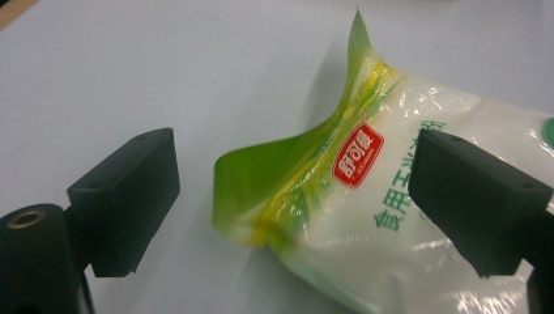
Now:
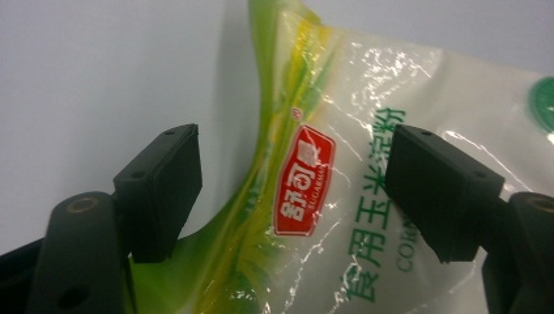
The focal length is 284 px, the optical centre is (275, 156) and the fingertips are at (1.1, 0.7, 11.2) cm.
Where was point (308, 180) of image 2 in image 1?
[359, 155]
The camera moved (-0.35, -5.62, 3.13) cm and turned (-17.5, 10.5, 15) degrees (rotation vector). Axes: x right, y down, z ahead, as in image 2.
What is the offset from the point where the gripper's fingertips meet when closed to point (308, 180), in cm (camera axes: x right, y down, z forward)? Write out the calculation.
Match in image 1: (359, 155)
Lens distortion: small
With the camera's turn undone = (359, 155) rotated by (17.5, -10.5, -15) degrees = (293, 52)
Shift in y = 52 - 180 = -128 px
Pixels from centre = 52 - 156 = -104 px
Depth = (focal length * move down - pixels from centre * move ahead) / shift = (284 * (-5.62) - (-104) * 3.13) / (-128) = (-1596.08 - (-325.52)) / (-128) = -1270.56 / (-128) = 9.9 cm
Right of the camera = (x - centre x) * depth / focal length = (308 - 275) * 9.9 / 284 = 1.2 cm
Down from the camera = (y - centre y) * depth / focal length = (180 - 156) * 9.9 / 284 = 0.8 cm
Offset = (right, down, depth) - fingertips = (1.2, 0.8, 9.9) - (1.1, 0.7, 11.2) = (0.1, 0.1, -1.3) cm
Between the fingers? yes
